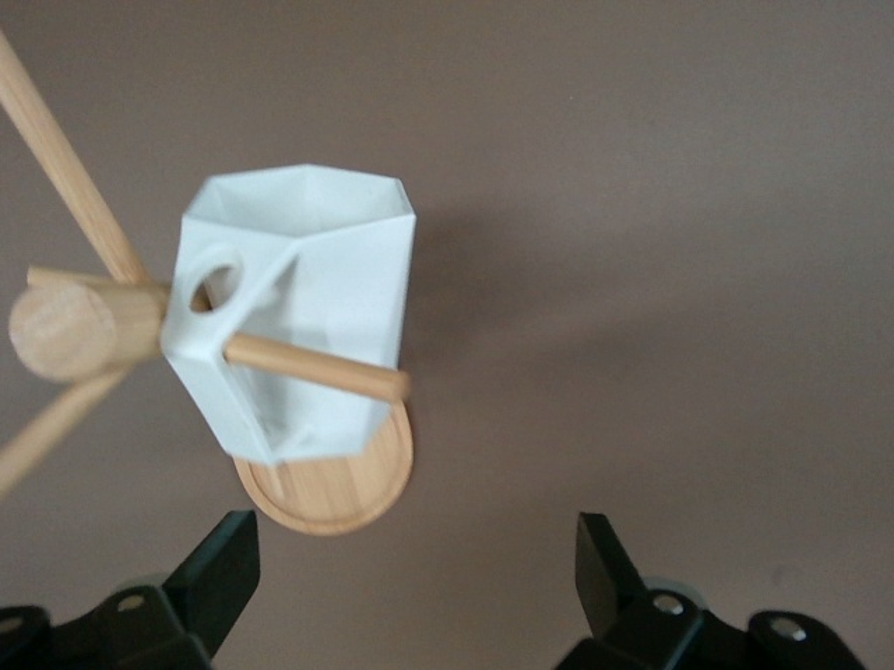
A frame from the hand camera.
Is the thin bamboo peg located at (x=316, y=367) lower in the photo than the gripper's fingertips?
no
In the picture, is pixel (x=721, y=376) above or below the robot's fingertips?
above
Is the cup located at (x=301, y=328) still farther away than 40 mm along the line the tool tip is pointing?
no
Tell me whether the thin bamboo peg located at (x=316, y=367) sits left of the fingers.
yes
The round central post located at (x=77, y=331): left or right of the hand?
left
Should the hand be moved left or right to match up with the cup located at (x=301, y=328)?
left
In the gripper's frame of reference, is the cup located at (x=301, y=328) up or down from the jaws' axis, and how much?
up 65 mm
